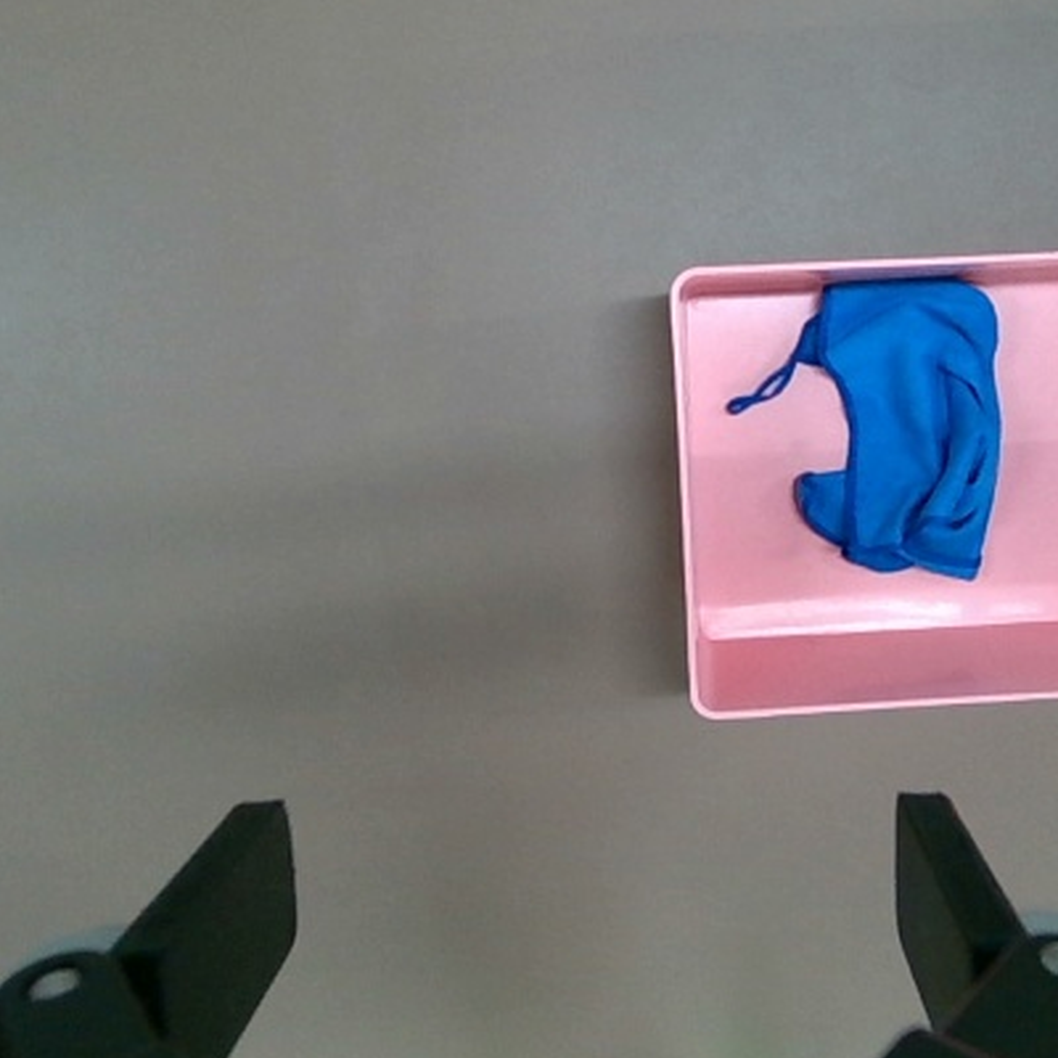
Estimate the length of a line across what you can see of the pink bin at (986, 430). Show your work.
Actual size ≈ 25.9 cm
Endpoints: (979, 258), (999, 699)
Apparent size = √((999 - 979)² + (699 - 258)²) = 441 px
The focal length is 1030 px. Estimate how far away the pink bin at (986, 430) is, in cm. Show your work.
Distance = focal length · actual size / apparent size = 1030 · 25.9 / 441 = 60.5 cm
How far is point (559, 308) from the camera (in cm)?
62.4
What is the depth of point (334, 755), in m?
0.667
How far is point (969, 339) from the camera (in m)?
0.591
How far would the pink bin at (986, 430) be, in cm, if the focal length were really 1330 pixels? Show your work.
Distance = focal length · actual size / apparent size = 1330 · 25.9 / 441 = 78.1 cm
